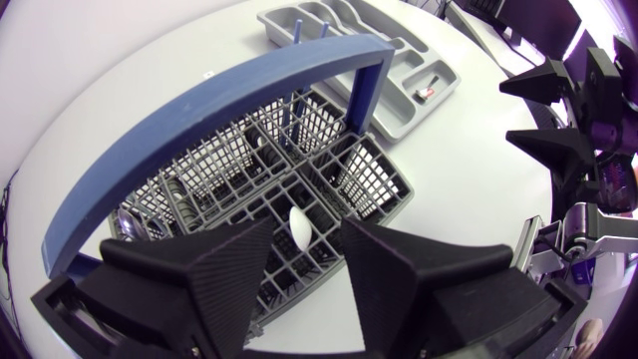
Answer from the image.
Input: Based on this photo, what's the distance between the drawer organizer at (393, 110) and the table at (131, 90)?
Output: 507 mm
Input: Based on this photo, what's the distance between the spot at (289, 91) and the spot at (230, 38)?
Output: 455 mm
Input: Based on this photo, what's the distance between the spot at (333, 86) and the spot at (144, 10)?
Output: 501 mm
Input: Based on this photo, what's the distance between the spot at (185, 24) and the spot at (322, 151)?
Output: 566 mm
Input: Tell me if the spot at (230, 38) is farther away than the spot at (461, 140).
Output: yes
